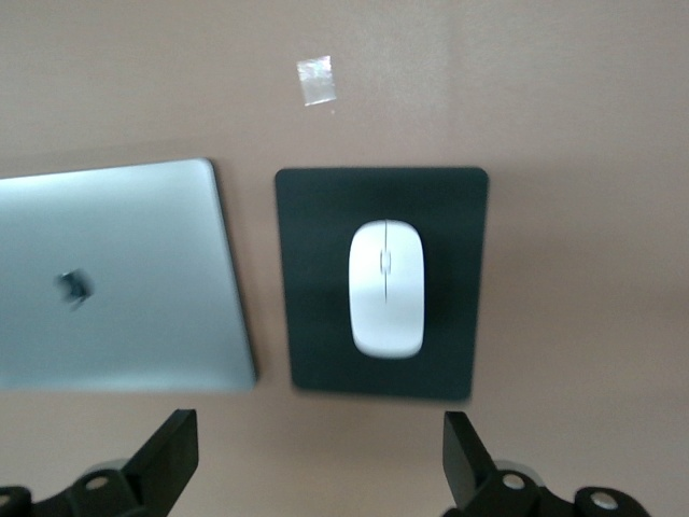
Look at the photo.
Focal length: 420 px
Less than 20in from the camera: is that where the spot at pixel (574, 465) is?
yes
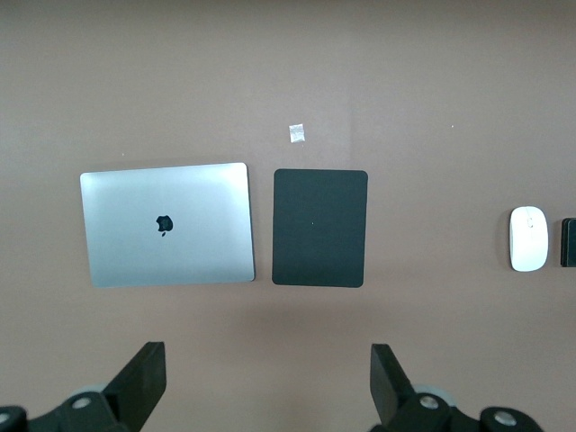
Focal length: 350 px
Less than 15in from the camera: is that where the spot at pixel (548, 184) is?
no
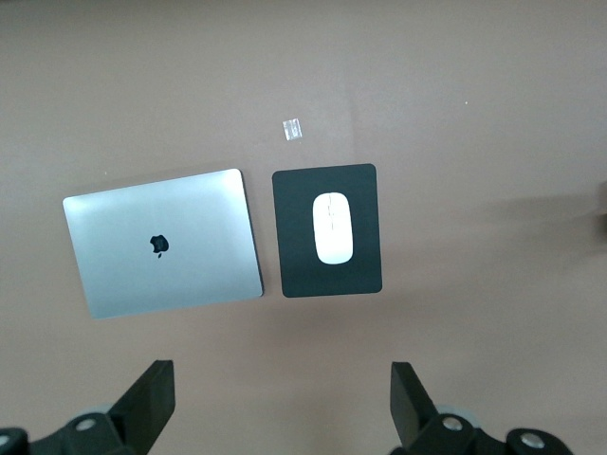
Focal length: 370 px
Less than 3in from the camera: is that where the spot at pixel (405, 390) is?
no
